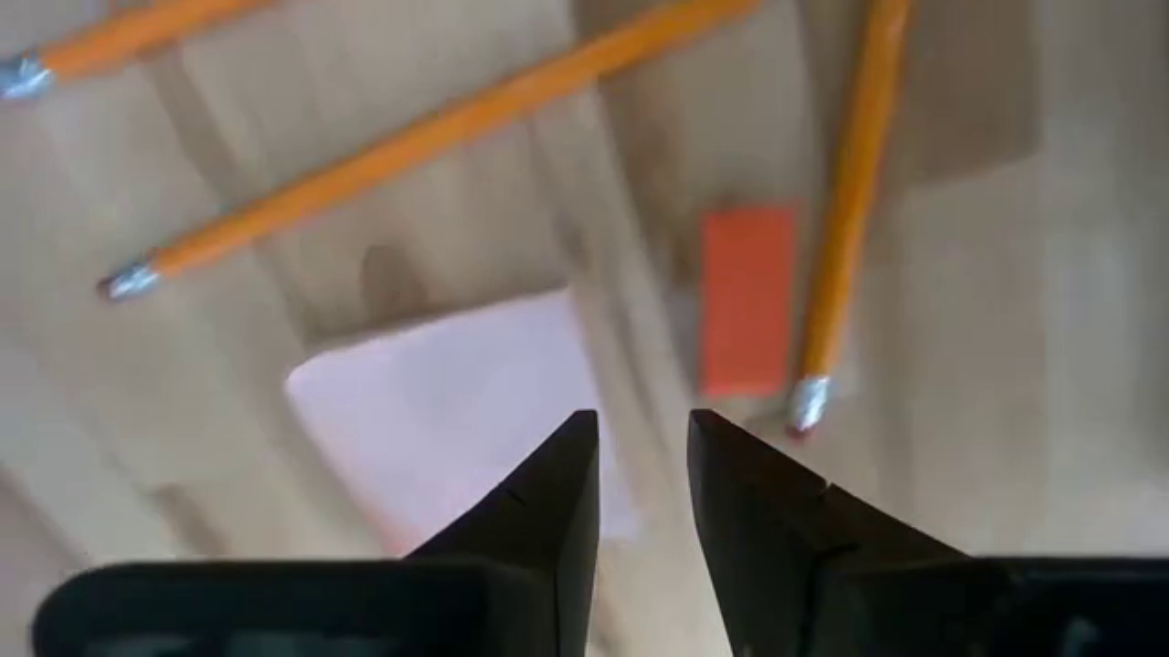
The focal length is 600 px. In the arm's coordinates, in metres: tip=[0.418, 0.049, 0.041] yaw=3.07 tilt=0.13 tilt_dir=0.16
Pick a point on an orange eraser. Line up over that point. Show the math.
Orange eraser: at (749, 234)
Going straight down, the gripper lands at: (659, 332)
Gap right in the picture ≈ 0.020 m
Gap up in the picture ≈ 0.026 m
Picture right, in the arm's axes = (cos(yaw), sin(yaw)) = (cos(3.07), sin(3.07)) = (-0.997, 0.072)
Picture up, in the arm's axes = (-sin(yaw), cos(yaw)) = (-0.072, -0.997)
Move = gap right × picture right + gap up × picture up = 0.020 × (-0.997, 0.072) + 0.026 × (-0.072, -0.997) = (-0.022, -0.024) m
Goal = tip + move = (0.418, 0.049) + (-0.022, -0.024) = (0.396, 0.025) m
Length of the move = √((-0.022)² + (-0.024)²) = 0.033 m
Lined up to begin with (within 0.02 m)? 0.033 ≥ 0.02, so no
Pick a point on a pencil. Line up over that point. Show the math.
Pencil: at (874, 88)
Going straight down, the gripper lands at: (659, 332)
Gap right in the picture ≈ 0.042 m
Gap up in the picture ≈ 0.058 m
Picture right, in the arm's axes = (cos(yaw), sin(yaw)) = (cos(3.07), sin(3.07)) = (-0.997, 0.072)
Picture up, in the arm's axes = (-sin(yaw), cos(yaw)) = (-0.072, -0.997)
Move = gap right × picture right + gap up × picture up = 0.042 × (-0.997, 0.072) + 0.058 × (-0.072, -0.997) = (-0.046, -0.055) m
Goal = tip + move = (0.418, 0.049) + (-0.046, -0.055) = (0.372, -0.006) m
Length of the move = √((-0.046)² + (-0.055)²) = 0.072 m
Lined up to begin with (within 0.02 m)? 0.072 ≥ 0.02, so no
